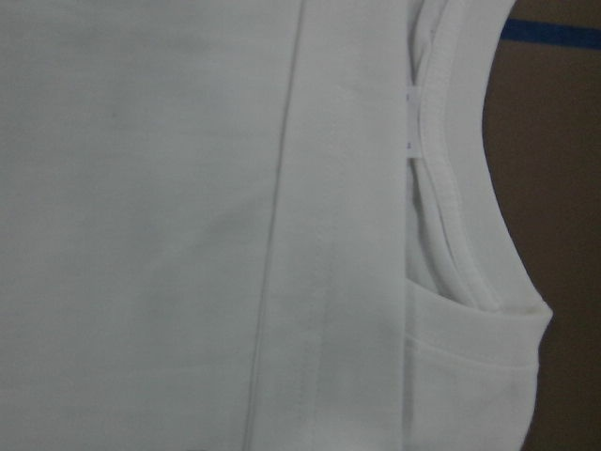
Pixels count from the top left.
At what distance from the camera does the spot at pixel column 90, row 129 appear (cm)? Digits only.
15.0
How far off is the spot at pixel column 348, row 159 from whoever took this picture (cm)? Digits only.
16.6
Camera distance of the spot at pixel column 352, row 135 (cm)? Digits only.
16.6
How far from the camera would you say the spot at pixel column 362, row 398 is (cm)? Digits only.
16.1
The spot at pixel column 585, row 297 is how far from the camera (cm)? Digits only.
18.4
